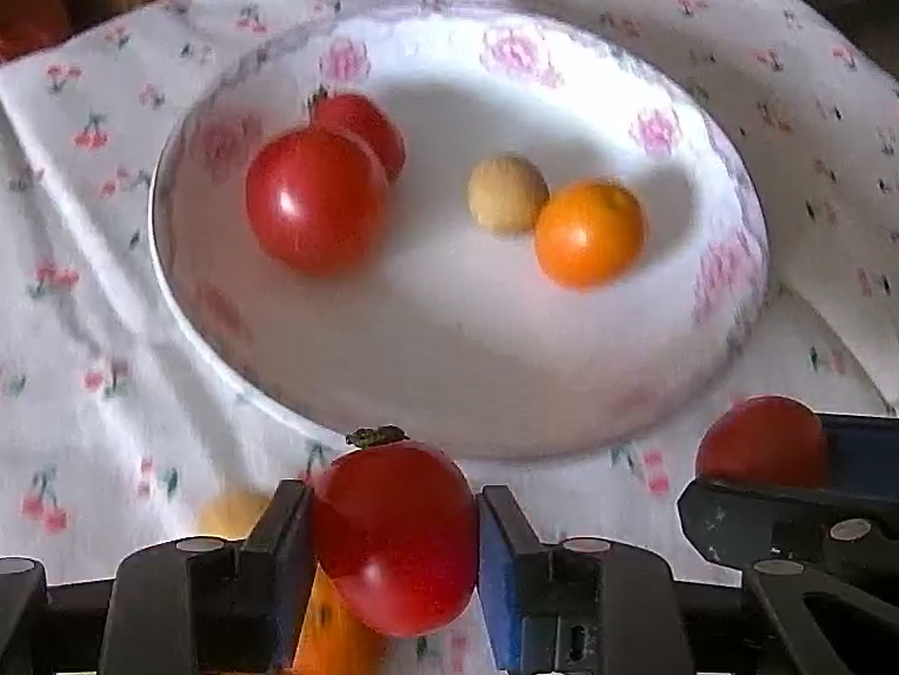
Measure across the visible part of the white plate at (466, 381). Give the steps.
Actual span ≈ 17.9 cm
Opposite edges: (152, 204), (770, 253)
Apparent span = sqrt((770 - 152)^2 + (253 - 204)^2) = 620 px
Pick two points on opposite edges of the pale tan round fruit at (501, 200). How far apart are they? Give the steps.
Actual span ≈ 2.5 cm
Opposite edges: (487, 231), (523, 158)
Apparent span = sqrt((523 - 487)^2 + (231 - 158)^2) = 81 px
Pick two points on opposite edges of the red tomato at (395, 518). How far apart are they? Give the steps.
Actual span ≈ 3.3 cm
Opposite edges: (395, 442), (395, 636)
Apparent span = 636 - 442 = 194 px
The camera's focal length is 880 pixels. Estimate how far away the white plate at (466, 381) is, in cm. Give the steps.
Distance = focal length * actual span / apparent span = 880 * 17.9 / 620 = 25.4 cm
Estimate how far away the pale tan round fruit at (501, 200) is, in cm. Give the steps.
Distance = focal length * actual span / apparent span = 880 * 2.5 / 81 = 27.2 cm
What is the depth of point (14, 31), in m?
0.43
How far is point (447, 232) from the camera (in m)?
0.28
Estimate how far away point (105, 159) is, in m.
0.30
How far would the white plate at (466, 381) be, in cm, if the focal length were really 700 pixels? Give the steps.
Distance = focal length * actual span / apparent span = 700 * 17.9 / 620 = 20.2 cm
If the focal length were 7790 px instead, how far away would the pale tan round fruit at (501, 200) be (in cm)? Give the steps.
Distance = focal length * actual span / apparent span = 7790 * 2.5 / 81 = 240.4 cm
